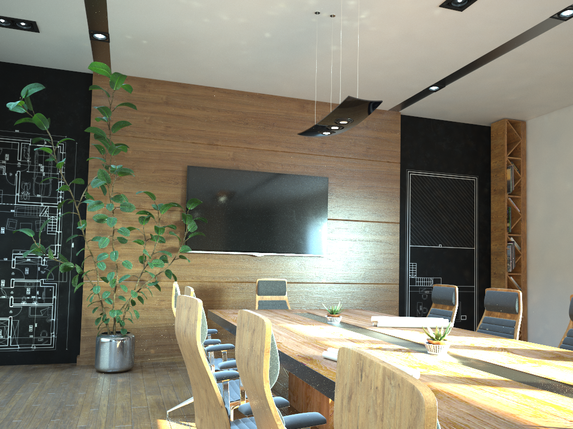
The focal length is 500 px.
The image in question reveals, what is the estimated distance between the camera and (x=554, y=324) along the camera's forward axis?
734 centimetres

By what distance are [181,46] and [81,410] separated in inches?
154

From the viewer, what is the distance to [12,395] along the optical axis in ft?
15.3

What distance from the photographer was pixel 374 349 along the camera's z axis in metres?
2.94

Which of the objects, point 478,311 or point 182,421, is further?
point 478,311

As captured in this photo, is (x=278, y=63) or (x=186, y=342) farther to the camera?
(x=278, y=63)

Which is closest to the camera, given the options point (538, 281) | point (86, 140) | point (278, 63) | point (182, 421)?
point (182, 421)

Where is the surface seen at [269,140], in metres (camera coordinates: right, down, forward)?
(-0.24, -1.38, 7.03)

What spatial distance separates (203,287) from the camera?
664 cm

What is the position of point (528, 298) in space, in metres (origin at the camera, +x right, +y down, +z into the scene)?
(3.83, 0.97, 7.84)

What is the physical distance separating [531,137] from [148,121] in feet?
19.3

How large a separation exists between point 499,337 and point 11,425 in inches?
147

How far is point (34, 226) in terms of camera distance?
613cm

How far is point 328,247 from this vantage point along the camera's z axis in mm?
7235

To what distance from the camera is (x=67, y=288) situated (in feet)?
20.4

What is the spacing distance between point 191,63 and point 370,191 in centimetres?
316

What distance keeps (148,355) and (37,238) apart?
6.59 ft

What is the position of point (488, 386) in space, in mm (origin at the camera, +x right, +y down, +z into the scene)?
(844, 623, 2069)

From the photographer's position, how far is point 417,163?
25.9 feet

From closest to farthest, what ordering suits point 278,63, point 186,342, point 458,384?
point 458,384 < point 186,342 < point 278,63

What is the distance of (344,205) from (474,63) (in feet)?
8.40

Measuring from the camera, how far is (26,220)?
6107 mm

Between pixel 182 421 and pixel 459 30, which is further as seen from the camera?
pixel 459 30
